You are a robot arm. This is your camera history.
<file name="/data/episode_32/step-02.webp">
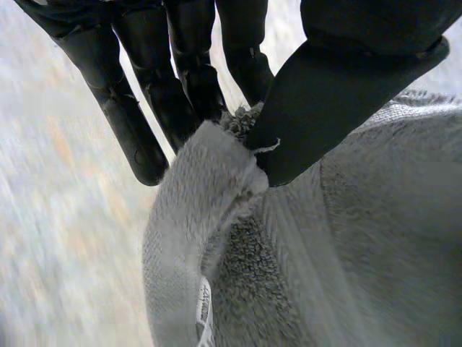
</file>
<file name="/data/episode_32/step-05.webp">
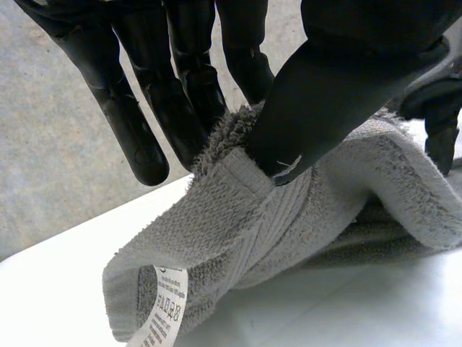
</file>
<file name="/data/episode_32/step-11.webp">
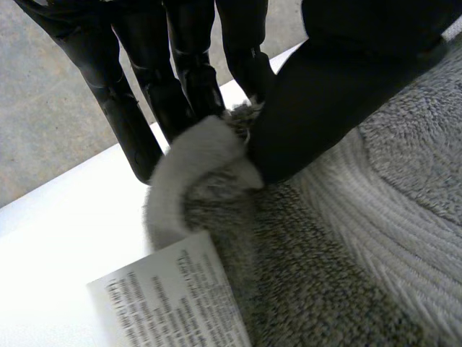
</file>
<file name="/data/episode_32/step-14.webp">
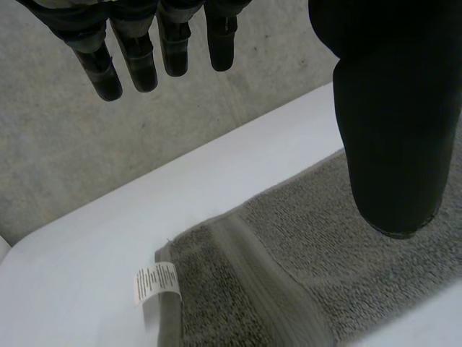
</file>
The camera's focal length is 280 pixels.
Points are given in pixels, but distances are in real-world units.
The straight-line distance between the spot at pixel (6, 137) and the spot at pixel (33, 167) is 7.2 centimeters.
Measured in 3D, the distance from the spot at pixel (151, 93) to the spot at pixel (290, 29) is 36.8 centimeters.
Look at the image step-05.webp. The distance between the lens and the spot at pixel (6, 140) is 59.3 centimeters.
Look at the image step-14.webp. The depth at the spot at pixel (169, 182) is 55.7 centimeters.
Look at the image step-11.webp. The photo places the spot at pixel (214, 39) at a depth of 50.1 centimeters.
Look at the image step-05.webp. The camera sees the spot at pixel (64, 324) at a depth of 39.4 centimeters.
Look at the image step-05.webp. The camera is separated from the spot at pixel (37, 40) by 57.6 centimeters.
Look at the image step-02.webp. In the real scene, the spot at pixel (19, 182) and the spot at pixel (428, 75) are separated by 89.2 centimeters, point to point.
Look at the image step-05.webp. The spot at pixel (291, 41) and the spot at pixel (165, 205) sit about 57.6 centimeters from each other.
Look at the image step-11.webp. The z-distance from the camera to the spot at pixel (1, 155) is 43.8 centimeters.
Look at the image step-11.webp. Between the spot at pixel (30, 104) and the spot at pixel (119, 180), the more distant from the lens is the spot at pixel (30, 104).
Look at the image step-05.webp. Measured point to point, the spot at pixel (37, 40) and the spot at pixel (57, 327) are 54.4 centimeters apart.
